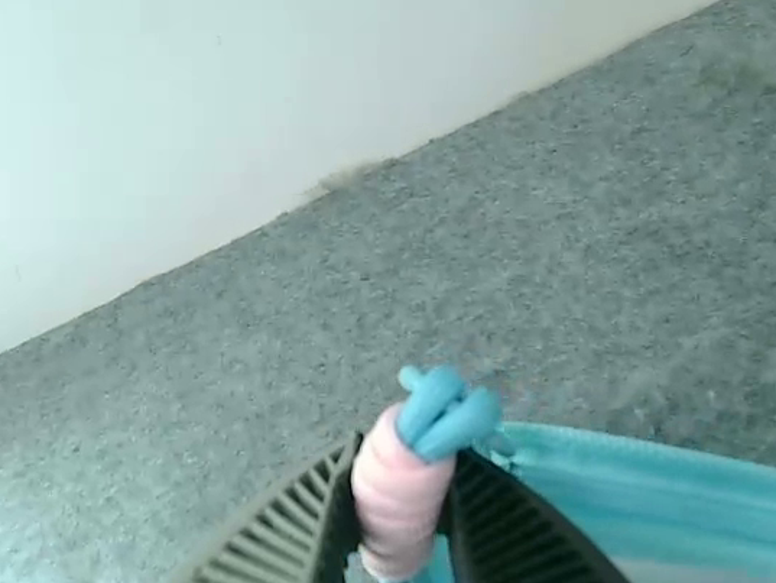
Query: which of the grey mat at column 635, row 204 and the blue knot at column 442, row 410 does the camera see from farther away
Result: grey mat
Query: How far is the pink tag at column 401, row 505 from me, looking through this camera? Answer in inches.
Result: 3.8
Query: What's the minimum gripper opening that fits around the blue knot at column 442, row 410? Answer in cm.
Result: 1.4
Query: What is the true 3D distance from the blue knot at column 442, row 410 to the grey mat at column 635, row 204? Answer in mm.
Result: 320
